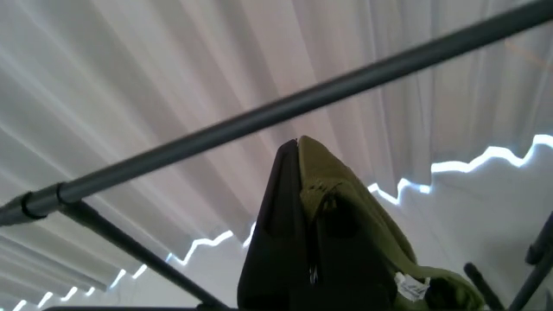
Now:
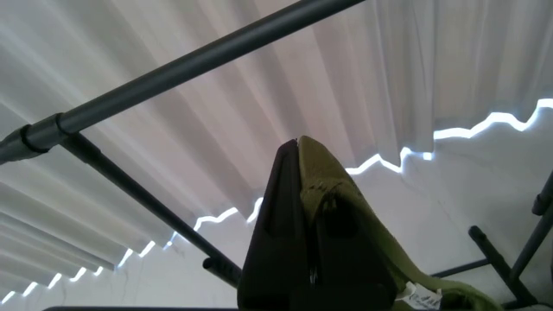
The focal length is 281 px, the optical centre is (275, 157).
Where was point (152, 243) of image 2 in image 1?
[145, 266]
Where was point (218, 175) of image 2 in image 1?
[215, 201]
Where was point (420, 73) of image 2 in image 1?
[418, 110]
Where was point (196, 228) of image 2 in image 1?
[191, 251]
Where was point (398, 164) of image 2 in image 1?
[395, 195]
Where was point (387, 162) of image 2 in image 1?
[384, 193]
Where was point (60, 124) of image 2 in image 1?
[60, 195]
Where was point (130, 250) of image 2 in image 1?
[123, 271]
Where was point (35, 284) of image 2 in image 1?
[25, 302]
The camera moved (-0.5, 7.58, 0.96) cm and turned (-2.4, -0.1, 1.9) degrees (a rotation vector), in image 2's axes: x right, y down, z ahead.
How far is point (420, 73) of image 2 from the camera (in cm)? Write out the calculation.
Same point in image 1: (418, 110)
Lens distortion: small
Without the rotation = (418, 110) rotated by (2.4, 0.1, -1.9) degrees = (418, 93)
Shift in y = 93 − 73 = 20 px
Pixels from centre = 93 − 157 = -64 px
Depth = (focal length × move down − pixels from centre × move ahead) ÷ shift = (281 × 7.58 − (-64) × 0.96) ÷ 20 = (2129.98 − (-61.44)) ÷ 20 = 2191.42 ÷ 20 = 109.6 cm
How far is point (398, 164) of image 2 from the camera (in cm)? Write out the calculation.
Same point in image 1: (395, 195)
Lens distortion: small
Without the rotation = (395, 195) rotated by (2.4, 0.1, -1.9) degrees = (396, 179)
Shift in y = 179 − 164 = 15 px
Pixels from centre = 179 − 157 = 22 px
Depth = (focal length × move down − pixels from centre × move ahead) ÷ shift = (281 × 7.58 − 22 × 0.96) ÷ 15 = (2129.98 − 21.12) ÷ 15 = 2108.86 ÷ 15 = 140.6 cm
